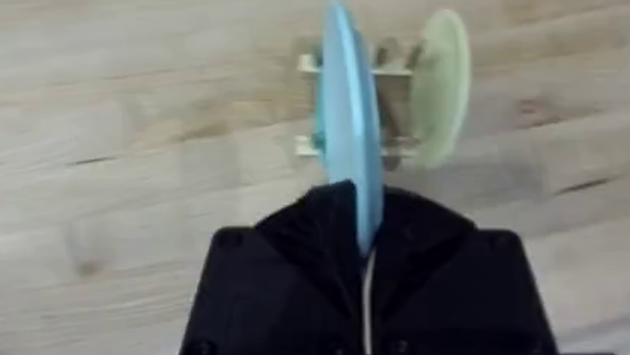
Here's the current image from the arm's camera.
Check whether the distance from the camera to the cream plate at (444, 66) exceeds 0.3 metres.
Yes.

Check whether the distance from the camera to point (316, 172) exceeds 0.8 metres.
No.

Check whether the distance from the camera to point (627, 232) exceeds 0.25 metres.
Yes.

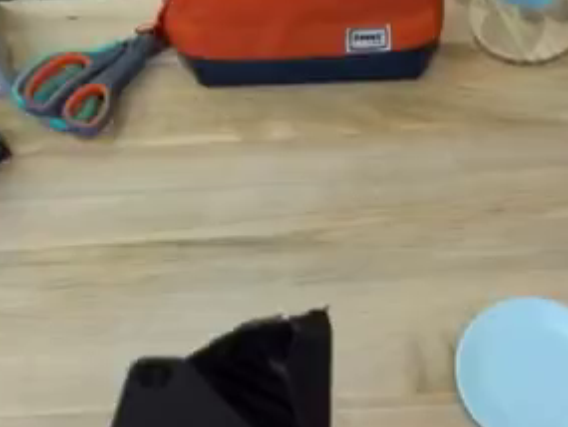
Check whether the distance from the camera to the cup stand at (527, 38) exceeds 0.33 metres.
Yes.

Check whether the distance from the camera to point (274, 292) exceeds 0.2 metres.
Yes.

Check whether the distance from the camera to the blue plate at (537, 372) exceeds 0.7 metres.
No.

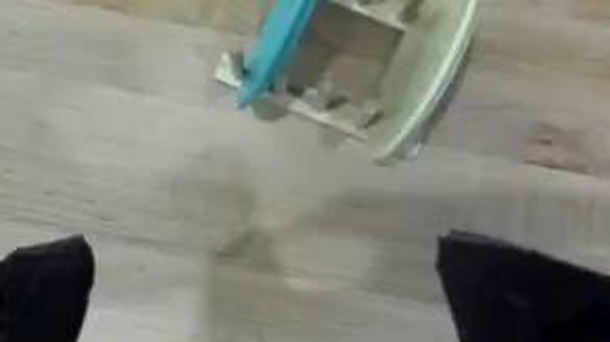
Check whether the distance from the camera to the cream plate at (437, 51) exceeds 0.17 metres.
Yes.

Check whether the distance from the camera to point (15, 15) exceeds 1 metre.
No.

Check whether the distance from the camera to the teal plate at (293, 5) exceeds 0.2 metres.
Yes.

